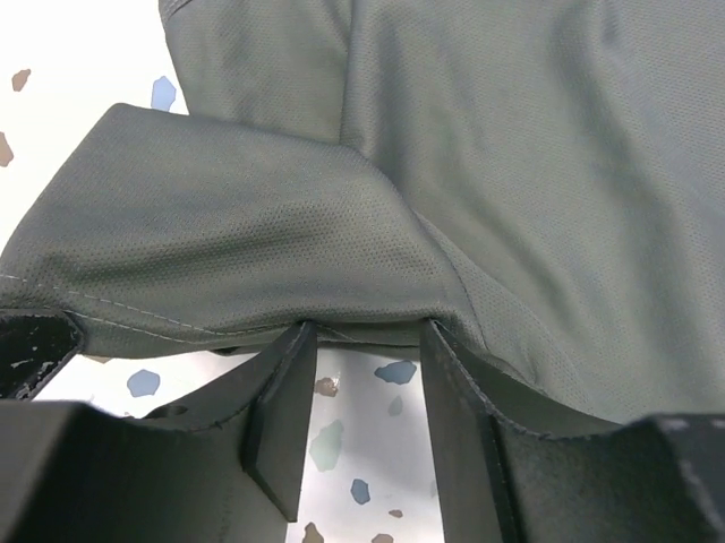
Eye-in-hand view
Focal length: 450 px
distance from camera to the point at 264,359? Tell me briefly.
Depth: 10.6 centimeters.
Distance from camera: which is greater, the point at 79,278 or the point at 561,341? Tell me briefly.
The point at 561,341 is the more distant one.
Can you estimate how far the point at 561,341 is from the point at 264,359? Tell me briefly.
It comes to 11.3 centimeters.
Could you estimate how far the point at 696,201 is from the camera? Tell me briefly.
15.9 centimeters, roughly.
What depth does the camera see the point at 441,432 at? Tell me briefly.
The camera is 10.1 centimeters from the point at 441,432.
